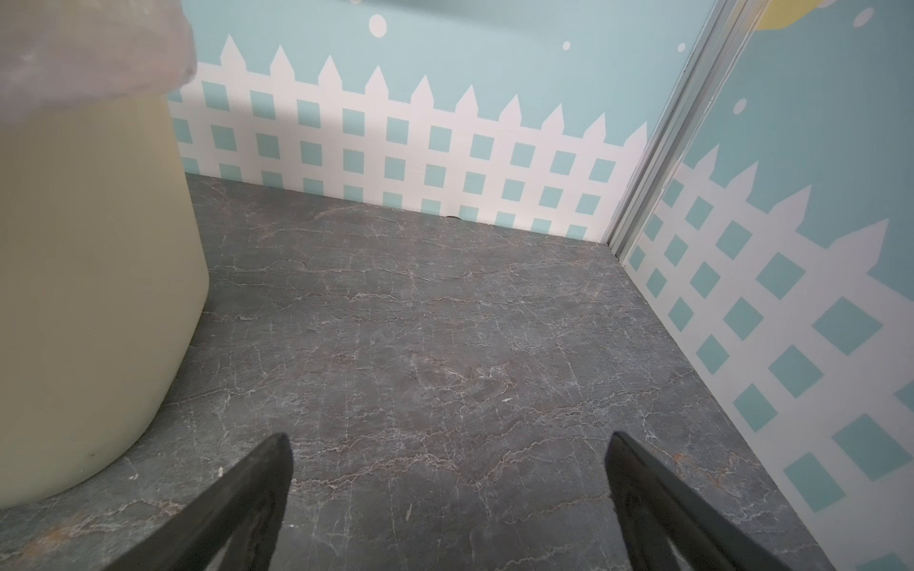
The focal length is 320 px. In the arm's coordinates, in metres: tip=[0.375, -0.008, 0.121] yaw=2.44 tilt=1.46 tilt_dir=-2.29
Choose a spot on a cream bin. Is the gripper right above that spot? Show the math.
Cream bin: pixel (88, 272)
Spot straight below the gripper: below the picture
Offset right in the picture ≈ -0.157 m
Offset up in the picture ≈ 0.061 m
Picture right, in the arm's axes = (cos(yaw), sin(yaw)) = (cos(2.44), sin(2.44)) = (-0.764, 0.645)
Picture up, in the arm's axes = (-sin(yaw), cos(yaw)) = (-0.645, -0.764)
Move = offset right × picture right + offset up × picture up = -0.157 × (-0.764, 0.645) + 0.061 × (-0.645, -0.764) = (0.081, -0.148) m
Target = tip + move = (0.375, -0.008) + (0.081, -0.148) = (0.456, -0.156) m
Distance to move = √(0.081² + (-0.148)²) = 0.169 m
Lined up (within 0.02 m)? 0.169 ≥ 0.02, so no
